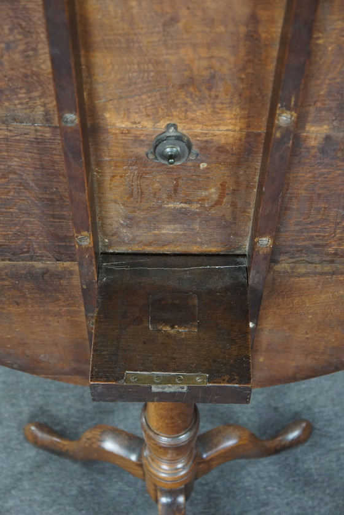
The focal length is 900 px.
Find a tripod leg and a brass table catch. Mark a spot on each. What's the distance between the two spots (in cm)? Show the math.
Tripod leg: at (91, 445), depth: about 178.9 cm
Brass table catch: at (171, 147), depth: about 117.3 cm
Offset across the image: about 54.4 cm
Depth offset = 178.9 - 117.3 = 61.6 cm
Total distance = sqrt(offset across the image^2 + depth offset^2) = sqrt(54.4^2 + 61.6^2) = 82.2 cm
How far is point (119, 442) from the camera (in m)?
1.770
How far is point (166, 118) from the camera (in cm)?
116.2
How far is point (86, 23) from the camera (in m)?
1.082
